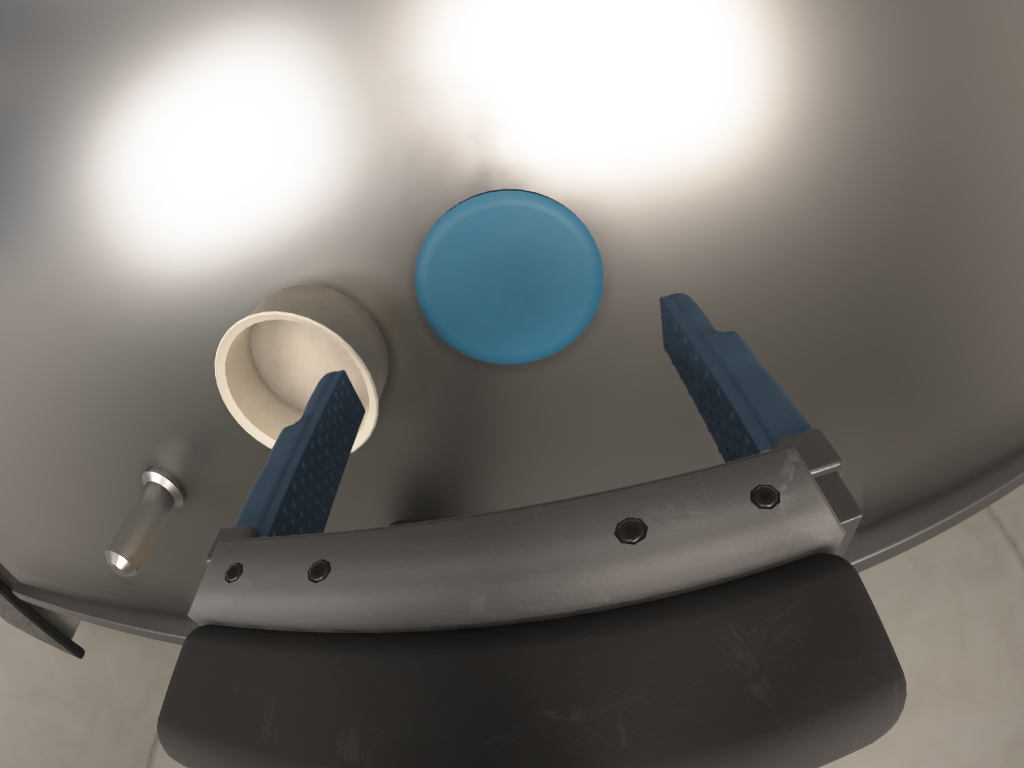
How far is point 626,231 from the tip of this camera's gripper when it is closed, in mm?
130

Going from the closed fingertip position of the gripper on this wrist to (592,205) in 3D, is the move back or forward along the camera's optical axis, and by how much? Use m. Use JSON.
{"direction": "forward", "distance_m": 0.074}

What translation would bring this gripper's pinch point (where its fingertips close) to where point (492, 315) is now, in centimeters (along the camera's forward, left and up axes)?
(10.2, 0.7, 3.0)

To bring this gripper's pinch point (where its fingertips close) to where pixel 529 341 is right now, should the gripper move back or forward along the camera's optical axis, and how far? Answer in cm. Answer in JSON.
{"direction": "forward", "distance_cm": 11.2}

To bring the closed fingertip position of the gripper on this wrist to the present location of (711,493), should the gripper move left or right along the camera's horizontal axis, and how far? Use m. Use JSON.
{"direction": "right", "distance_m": 0.033}

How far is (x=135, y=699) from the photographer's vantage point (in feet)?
6.051

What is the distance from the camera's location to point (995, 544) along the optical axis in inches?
62.36

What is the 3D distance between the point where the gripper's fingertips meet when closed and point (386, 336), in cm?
14.0

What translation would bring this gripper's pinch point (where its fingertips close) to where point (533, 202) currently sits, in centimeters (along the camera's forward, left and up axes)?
(6.5, -1.5, 8.3)

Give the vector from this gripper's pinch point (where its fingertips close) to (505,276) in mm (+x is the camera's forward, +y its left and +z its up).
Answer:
(89, 0, 49)

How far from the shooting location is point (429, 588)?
60 millimetres

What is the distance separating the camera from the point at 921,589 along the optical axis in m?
1.675

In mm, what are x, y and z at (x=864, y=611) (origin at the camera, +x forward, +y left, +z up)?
(39, -43, -28)

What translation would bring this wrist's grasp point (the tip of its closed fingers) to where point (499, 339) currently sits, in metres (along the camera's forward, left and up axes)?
(0.111, 0.004, 0.017)

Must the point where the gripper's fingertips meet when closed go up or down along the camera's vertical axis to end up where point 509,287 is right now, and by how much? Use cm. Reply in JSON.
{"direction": "up", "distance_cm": 4.4}

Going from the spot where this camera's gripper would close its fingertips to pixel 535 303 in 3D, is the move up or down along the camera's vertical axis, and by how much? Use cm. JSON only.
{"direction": "up", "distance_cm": 3.6}

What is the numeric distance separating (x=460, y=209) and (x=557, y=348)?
0.099 meters

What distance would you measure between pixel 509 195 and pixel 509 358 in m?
0.097

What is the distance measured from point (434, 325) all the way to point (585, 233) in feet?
0.328

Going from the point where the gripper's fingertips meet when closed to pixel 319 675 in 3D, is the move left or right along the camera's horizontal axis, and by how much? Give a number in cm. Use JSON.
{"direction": "left", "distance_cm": 2.3}
